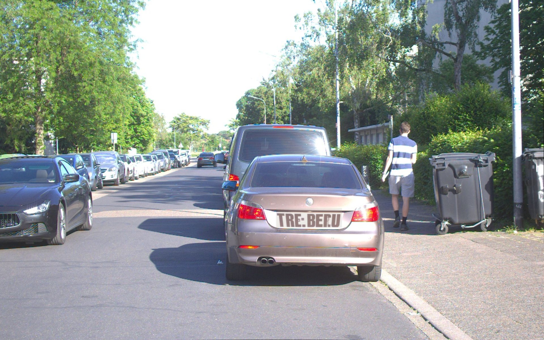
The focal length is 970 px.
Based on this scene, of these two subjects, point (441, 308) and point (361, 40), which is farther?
point (361, 40)

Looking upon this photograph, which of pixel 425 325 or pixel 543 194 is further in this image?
pixel 543 194

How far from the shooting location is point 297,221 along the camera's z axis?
34.1 feet

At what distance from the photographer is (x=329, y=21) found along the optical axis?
73.9 meters

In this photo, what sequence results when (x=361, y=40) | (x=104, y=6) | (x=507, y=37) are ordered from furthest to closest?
(x=104, y=6) → (x=507, y=37) → (x=361, y=40)

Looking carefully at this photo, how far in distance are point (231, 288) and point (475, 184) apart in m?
6.63

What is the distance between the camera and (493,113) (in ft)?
78.9

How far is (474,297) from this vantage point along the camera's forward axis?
9.90 meters

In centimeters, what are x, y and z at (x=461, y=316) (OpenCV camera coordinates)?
(173, 134, 880)

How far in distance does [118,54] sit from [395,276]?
60161mm

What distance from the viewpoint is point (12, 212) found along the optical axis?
51.2 feet

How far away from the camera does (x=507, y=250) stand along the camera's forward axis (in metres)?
13.7

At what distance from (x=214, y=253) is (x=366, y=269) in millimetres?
3596

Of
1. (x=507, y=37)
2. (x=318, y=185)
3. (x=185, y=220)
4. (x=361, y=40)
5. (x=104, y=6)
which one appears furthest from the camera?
(x=104, y=6)

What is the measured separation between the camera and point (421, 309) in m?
9.49

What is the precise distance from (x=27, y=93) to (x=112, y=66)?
684cm

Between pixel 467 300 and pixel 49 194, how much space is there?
833 centimetres

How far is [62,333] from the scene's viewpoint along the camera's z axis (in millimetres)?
8063

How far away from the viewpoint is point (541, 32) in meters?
55.2

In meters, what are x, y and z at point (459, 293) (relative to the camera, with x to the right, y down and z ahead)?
(1.98, 1.32, 10.19)

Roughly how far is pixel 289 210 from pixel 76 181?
26.9ft

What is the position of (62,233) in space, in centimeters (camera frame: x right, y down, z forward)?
(-337, 107, 1576)

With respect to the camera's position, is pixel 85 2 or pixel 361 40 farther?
pixel 85 2
